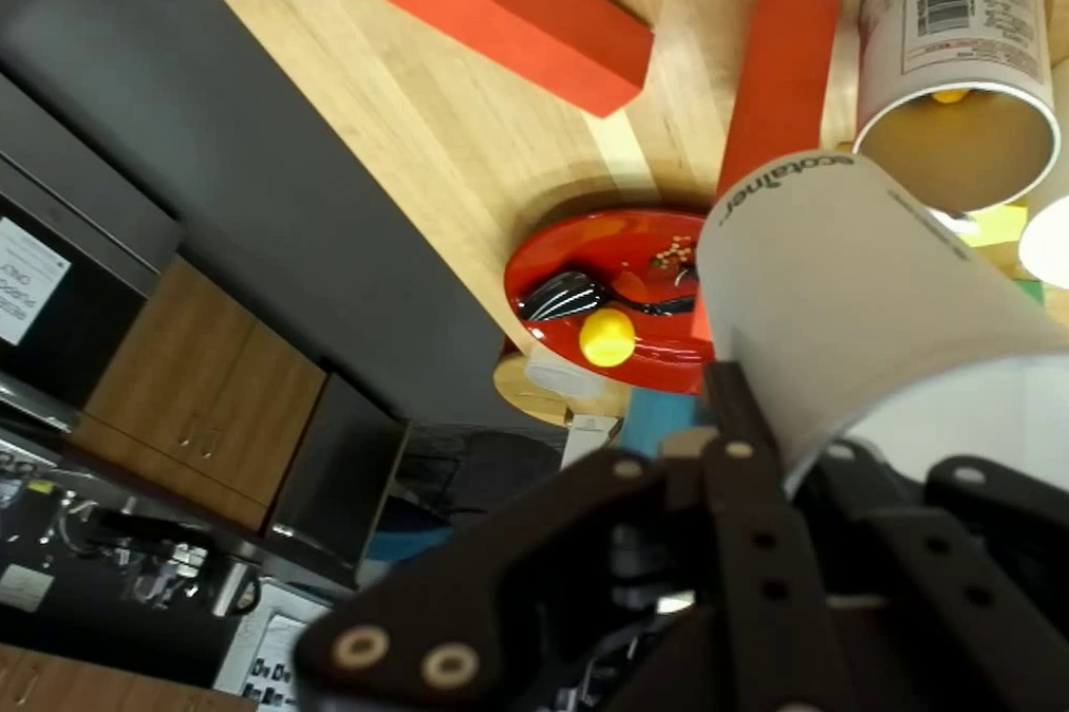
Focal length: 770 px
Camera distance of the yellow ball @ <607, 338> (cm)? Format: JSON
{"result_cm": 60.8}
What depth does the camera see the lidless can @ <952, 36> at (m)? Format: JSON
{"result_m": 0.291}
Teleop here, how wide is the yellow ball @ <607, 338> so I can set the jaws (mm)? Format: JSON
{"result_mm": 45}
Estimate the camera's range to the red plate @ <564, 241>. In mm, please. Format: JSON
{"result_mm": 532}
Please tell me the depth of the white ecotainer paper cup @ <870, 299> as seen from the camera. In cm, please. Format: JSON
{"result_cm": 13.8}
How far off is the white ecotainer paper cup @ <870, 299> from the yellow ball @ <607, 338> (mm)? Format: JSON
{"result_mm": 472}
